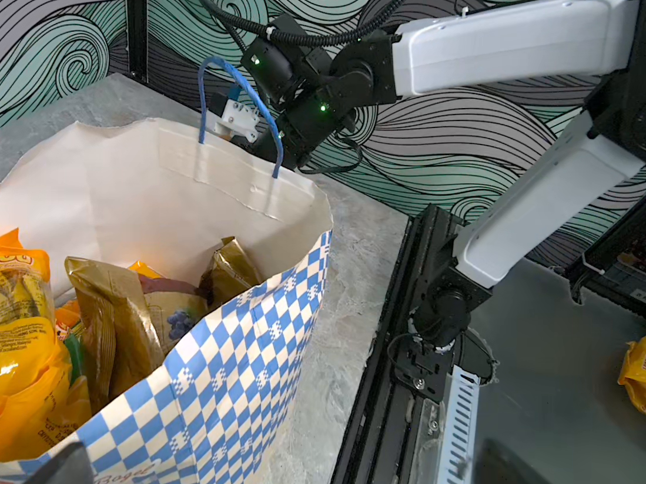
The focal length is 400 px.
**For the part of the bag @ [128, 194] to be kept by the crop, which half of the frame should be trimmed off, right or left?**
Right

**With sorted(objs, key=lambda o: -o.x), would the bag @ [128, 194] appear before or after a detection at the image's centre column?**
After

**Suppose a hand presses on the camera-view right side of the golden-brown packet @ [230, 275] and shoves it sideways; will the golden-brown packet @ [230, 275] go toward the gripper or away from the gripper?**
Away from the gripper

